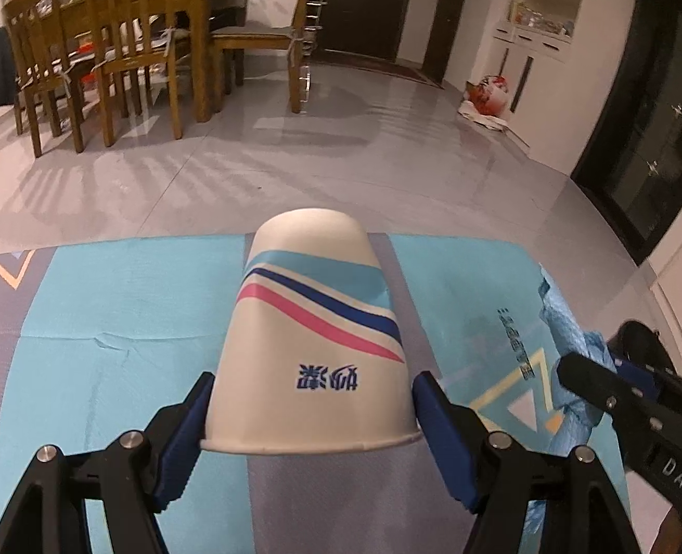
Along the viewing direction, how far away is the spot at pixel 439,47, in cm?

Approximately 307.5 centimetres.

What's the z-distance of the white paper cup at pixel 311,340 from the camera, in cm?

Estimated at 9.4 centimetres.

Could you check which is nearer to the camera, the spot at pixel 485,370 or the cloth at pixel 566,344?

Closer: the cloth at pixel 566,344

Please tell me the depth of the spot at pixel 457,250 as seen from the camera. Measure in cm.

That's 39.3 centimetres.

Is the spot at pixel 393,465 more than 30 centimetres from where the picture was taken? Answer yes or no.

no

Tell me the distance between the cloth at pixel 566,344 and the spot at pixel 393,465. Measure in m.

0.153 metres

